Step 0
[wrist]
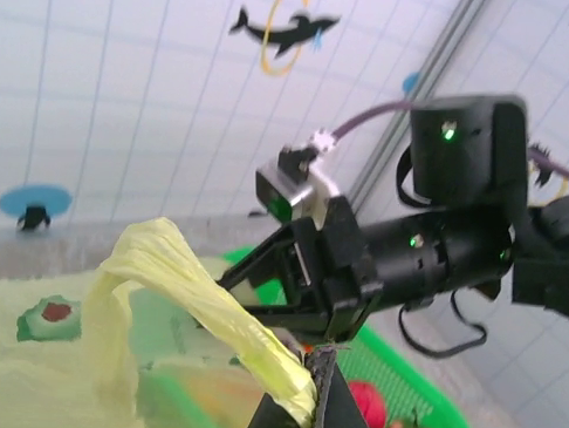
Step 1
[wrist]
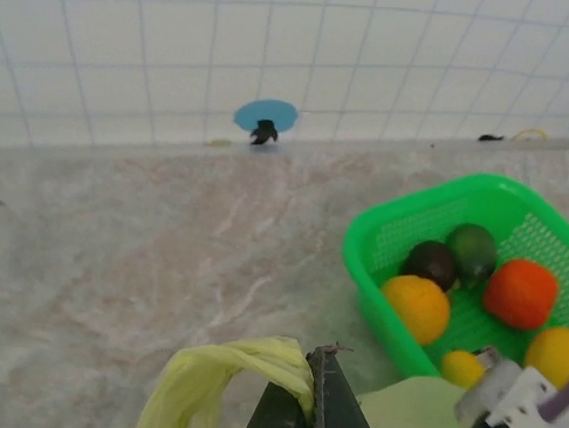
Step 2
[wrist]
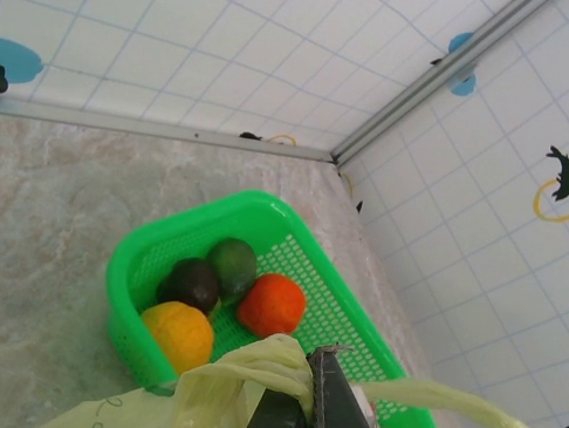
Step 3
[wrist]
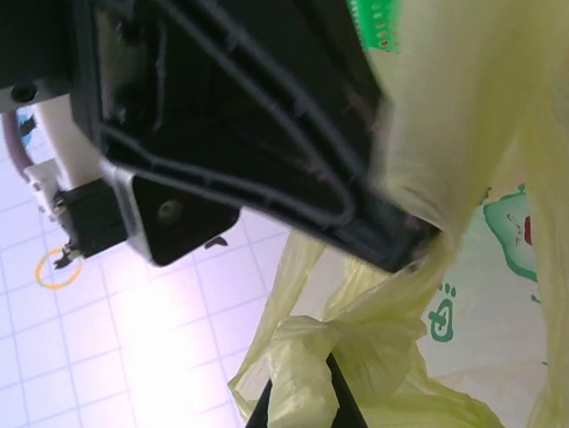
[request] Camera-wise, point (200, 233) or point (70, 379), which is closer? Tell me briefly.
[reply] Point (200, 233), I think.
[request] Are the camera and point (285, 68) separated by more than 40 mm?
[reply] yes
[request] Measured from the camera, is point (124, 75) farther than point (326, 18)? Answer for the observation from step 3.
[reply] yes
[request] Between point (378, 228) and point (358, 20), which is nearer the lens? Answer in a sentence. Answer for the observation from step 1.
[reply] Point (378, 228) is nearer the lens.
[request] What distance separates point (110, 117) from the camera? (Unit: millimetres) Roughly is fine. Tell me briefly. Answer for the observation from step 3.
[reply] Depth: 104 mm.
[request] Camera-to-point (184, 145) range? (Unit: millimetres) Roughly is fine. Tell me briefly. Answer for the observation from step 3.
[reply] 108 mm from the camera.
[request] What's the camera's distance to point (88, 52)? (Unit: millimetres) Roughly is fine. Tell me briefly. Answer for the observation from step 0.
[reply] 540 mm or so.
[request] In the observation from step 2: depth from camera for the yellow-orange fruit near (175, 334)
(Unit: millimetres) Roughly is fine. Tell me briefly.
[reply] Approximately 395 mm.
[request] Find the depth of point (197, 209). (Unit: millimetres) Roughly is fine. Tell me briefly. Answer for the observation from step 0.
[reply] About 808 mm.
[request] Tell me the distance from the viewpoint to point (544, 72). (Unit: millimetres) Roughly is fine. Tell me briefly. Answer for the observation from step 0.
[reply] Maybe 726 mm.
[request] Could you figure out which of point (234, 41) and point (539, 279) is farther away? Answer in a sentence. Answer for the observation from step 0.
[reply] Point (234, 41) is more distant.
